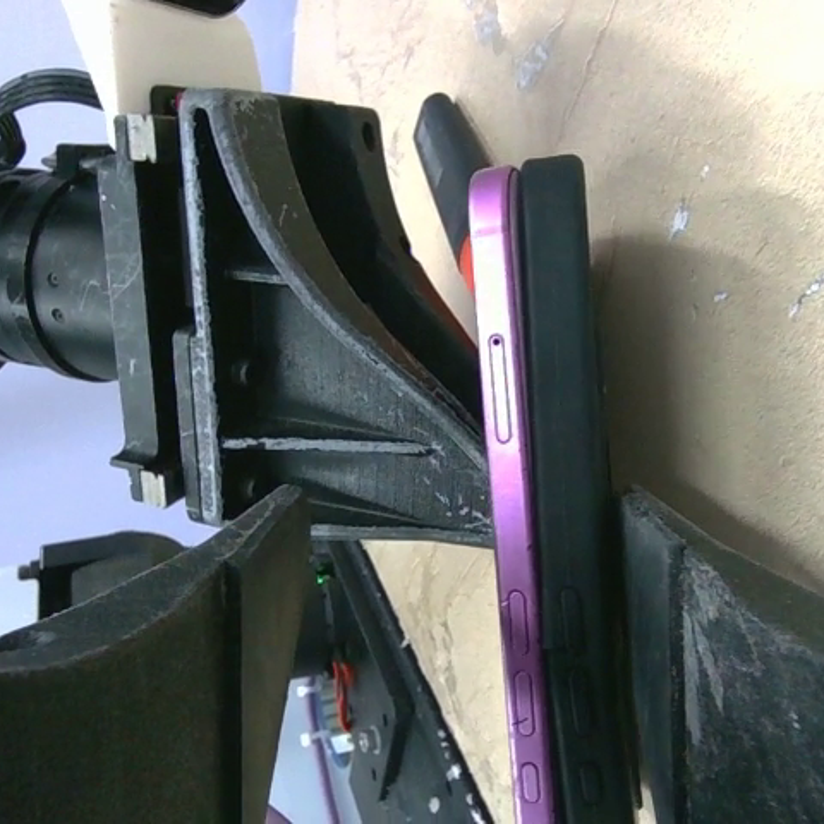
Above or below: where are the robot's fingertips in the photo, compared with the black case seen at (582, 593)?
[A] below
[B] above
[B] above
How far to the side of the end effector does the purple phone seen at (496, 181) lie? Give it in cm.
right: 0.7cm
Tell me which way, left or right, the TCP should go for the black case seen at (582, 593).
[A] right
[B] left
[A] right
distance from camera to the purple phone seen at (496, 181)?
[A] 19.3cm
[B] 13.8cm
[B] 13.8cm
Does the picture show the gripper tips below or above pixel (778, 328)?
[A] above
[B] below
[B] below
